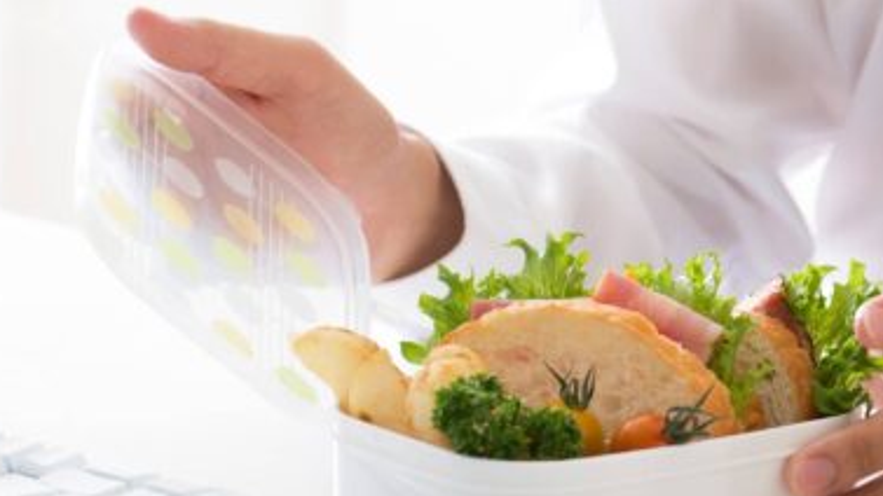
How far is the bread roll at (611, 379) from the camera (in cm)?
144.2
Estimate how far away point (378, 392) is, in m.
1.436
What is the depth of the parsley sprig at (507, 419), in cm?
140.2
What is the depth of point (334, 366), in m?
1.448
